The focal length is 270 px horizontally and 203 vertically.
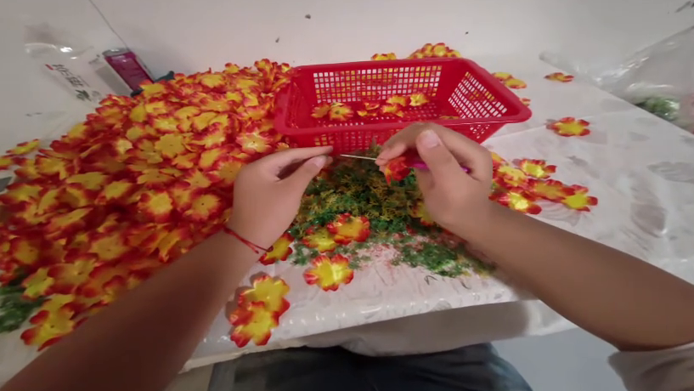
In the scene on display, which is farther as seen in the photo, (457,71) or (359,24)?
(359,24)

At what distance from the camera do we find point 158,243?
301 mm

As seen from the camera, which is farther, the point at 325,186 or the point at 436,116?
the point at 436,116

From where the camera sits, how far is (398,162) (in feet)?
0.736

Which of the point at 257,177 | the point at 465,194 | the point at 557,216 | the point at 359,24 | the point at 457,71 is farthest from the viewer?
the point at 359,24

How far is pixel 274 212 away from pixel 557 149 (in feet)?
1.519

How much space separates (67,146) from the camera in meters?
0.398

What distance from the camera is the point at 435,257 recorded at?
31.6cm

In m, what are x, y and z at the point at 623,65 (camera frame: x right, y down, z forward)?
(0.842, -0.527, 0.776)

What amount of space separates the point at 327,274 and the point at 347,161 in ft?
0.611

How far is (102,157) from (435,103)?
571mm

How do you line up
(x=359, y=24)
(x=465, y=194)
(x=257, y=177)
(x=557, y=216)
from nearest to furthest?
(x=465, y=194), (x=257, y=177), (x=557, y=216), (x=359, y=24)

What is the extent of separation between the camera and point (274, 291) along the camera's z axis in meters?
0.297

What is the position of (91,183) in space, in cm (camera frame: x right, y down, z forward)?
(-33.3, -2.2, 33.7)

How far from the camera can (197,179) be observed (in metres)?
0.327

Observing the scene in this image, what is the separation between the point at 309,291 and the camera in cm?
29.6

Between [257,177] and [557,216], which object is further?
[557,216]

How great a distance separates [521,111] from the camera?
345 mm

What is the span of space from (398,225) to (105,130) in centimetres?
48.1

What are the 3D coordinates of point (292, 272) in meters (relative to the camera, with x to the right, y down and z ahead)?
(-0.061, 0.111, 0.310)

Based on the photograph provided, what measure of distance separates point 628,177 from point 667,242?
0.414ft

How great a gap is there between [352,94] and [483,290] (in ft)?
1.636

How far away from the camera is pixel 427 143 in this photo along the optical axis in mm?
198
